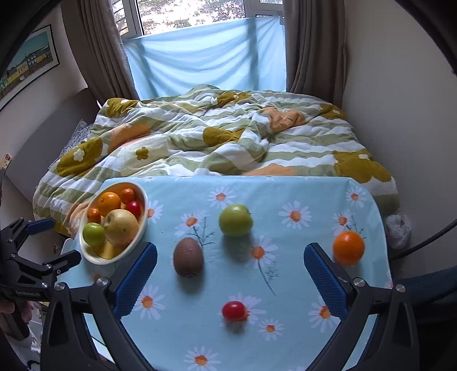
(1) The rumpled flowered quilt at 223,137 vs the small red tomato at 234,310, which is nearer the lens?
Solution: small red tomato
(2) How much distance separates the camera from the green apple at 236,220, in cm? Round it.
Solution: 26
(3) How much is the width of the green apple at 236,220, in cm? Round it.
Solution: 5
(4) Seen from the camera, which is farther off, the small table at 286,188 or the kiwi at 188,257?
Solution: small table
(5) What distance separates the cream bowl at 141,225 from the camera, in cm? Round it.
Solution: 28
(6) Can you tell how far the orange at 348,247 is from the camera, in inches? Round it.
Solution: 8
